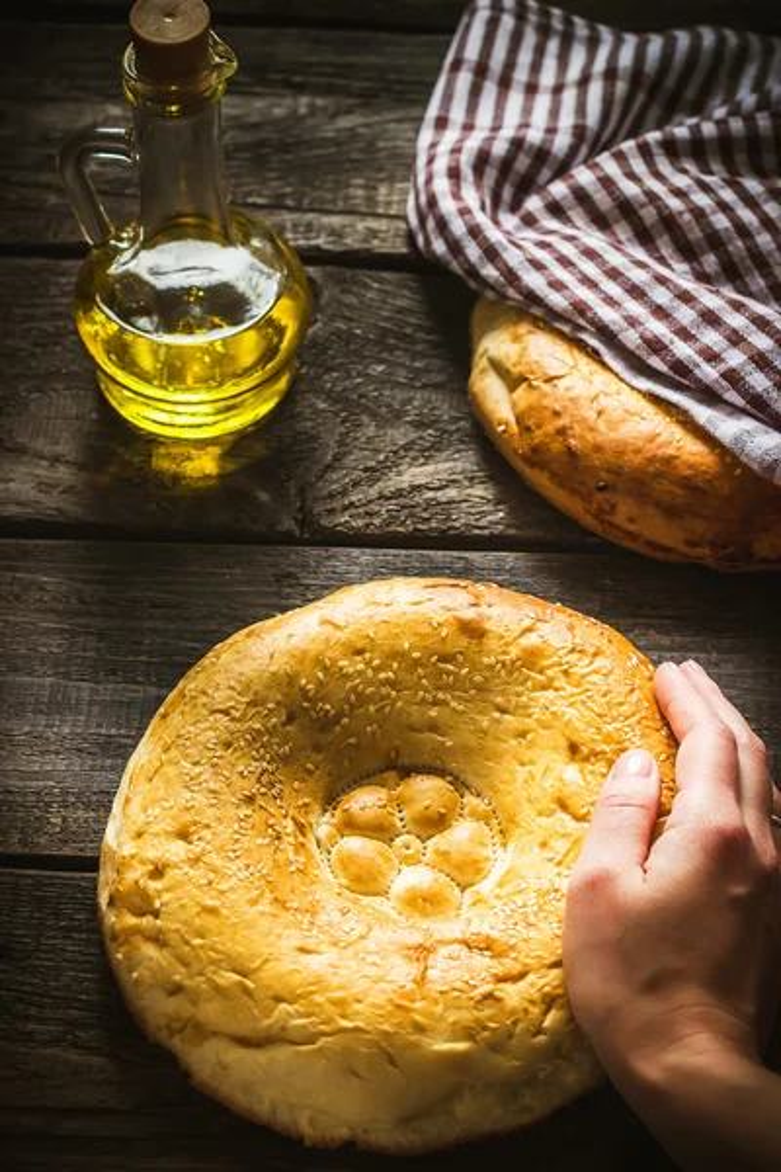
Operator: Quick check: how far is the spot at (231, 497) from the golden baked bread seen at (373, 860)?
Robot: 20.6 cm
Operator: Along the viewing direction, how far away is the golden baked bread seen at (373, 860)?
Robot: 77.8 cm
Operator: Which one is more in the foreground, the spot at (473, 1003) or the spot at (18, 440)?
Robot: the spot at (473, 1003)
